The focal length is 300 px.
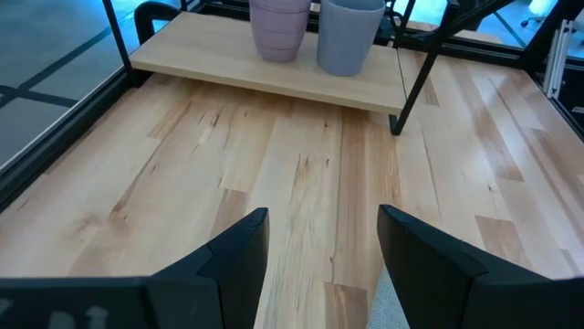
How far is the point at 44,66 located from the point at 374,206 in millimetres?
2285

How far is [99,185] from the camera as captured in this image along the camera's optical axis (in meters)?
0.318

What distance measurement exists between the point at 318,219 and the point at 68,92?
1.925 m

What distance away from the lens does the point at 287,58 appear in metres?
0.450

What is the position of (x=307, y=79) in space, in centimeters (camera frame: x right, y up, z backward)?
(1.7, 12.9, -42.9)

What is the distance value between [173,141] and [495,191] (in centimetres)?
42.1

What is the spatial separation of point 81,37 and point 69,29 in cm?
15.4

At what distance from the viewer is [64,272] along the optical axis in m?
0.253

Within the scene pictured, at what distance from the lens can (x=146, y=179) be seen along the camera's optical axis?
13.02 inches

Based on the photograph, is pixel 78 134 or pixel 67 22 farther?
pixel 67 22

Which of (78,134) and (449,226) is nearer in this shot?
(449,226)

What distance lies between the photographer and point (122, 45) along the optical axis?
0.402m

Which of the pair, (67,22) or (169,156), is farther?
(67,22)

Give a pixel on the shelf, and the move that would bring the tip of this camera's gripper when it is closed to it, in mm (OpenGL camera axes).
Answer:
(228, 67), offset (-106, 164, -317)

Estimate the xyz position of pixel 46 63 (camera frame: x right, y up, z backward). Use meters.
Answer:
(-1.545, 0.649, -1.821)

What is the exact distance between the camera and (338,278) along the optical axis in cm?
27.8

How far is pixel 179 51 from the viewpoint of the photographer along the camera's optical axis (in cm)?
44.3

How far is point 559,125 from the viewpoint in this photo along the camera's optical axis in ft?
1.684
